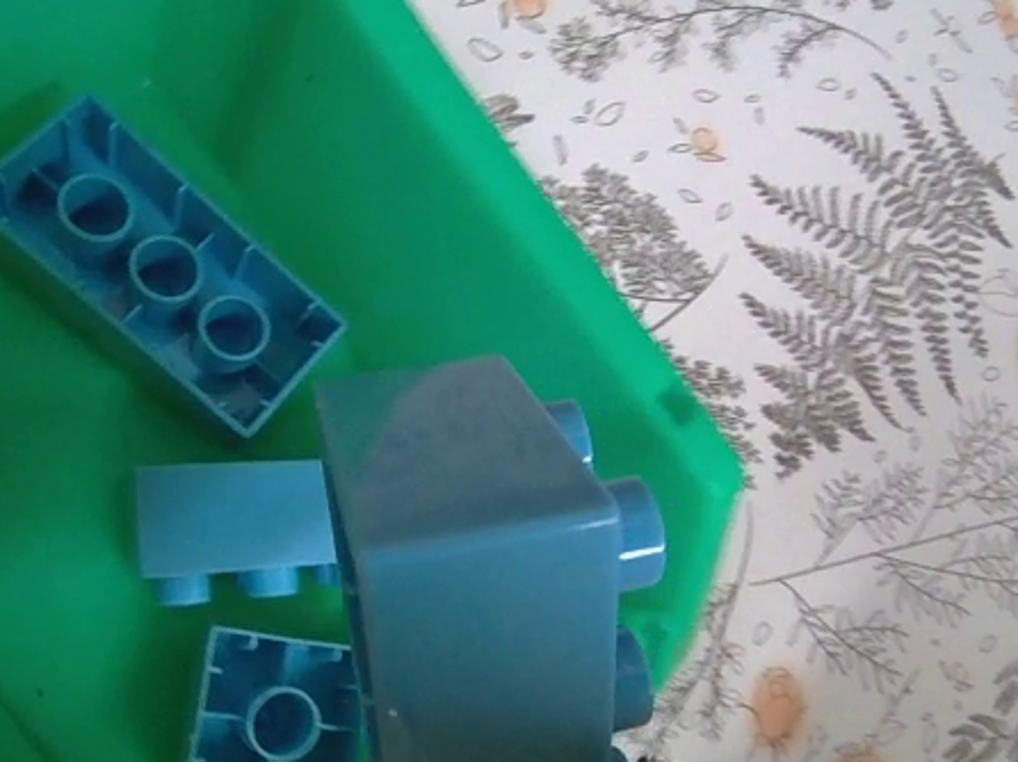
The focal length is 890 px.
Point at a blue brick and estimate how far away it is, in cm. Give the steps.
Position in the image: (247, 521)
Opposite edges: (232, 464), (238, 582)
Apparent size = sqrt((238 - 232)^2 + (582 - 464)^2) = 118 px
True size ≈ 2.1 cm
Distance = focal length * true size / apparent size = 890 * 2.1 / 118 = 15.8 cm
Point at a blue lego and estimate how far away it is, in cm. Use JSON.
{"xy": [156, 265], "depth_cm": 16.8}
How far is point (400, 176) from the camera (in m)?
0.14
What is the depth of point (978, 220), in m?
0.30
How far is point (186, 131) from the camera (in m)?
0.18
